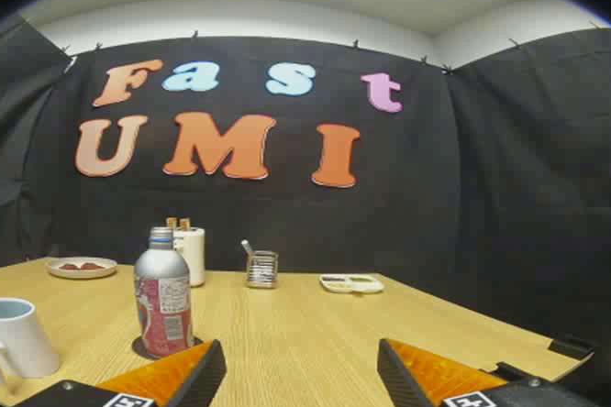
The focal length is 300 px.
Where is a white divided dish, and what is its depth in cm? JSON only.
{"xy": [351, 283], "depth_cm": 79.6}
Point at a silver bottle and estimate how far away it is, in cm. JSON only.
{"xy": [162, 293], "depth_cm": 30.5}
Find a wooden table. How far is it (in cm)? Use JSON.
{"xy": [286, 357], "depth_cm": 36.0}
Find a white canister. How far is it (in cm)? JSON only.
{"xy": [191, 252], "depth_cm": 73.6}
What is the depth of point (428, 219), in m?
1.051
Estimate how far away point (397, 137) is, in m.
1.034
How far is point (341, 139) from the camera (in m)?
1.001
